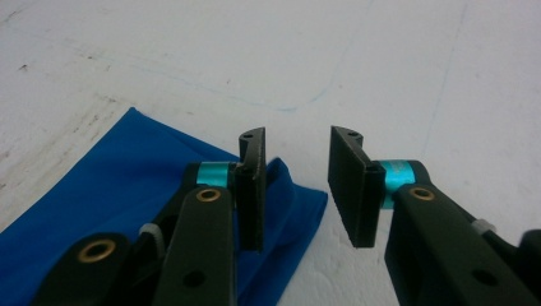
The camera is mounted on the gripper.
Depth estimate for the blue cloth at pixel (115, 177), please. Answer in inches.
Approx. 7.3in

